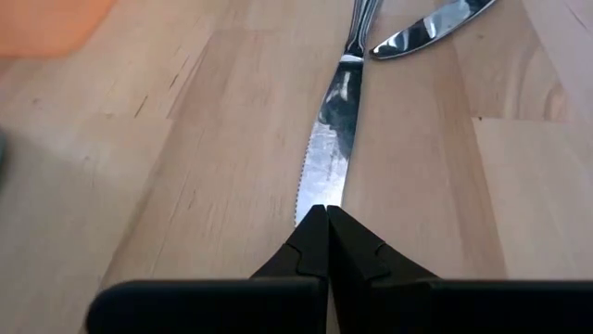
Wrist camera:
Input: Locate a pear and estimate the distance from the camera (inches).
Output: I don't see a pear.
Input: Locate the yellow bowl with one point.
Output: I can't find the yellow bowl in this picture.
Input: What distance is the surface at (216,109) from the camera at?
Output: 6.4 inches
Input: camera to the surface at (61,32) longer than camera to the surface at (246,276)?
Output: yes
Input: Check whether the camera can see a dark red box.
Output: no
